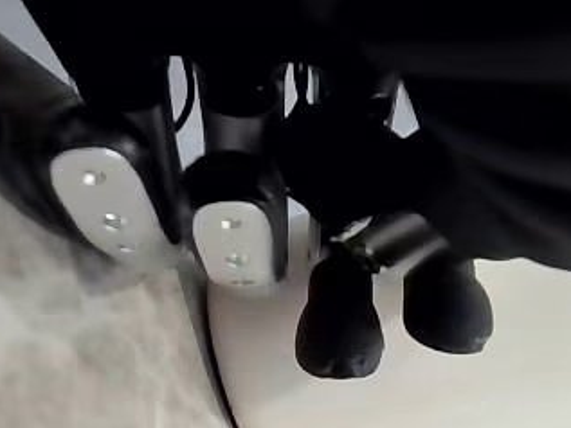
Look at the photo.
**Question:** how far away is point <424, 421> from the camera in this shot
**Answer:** 4.5 in or so.

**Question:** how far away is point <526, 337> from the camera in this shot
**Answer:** 4.6 in or so.

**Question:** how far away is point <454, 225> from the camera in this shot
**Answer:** 2.9 in or so.

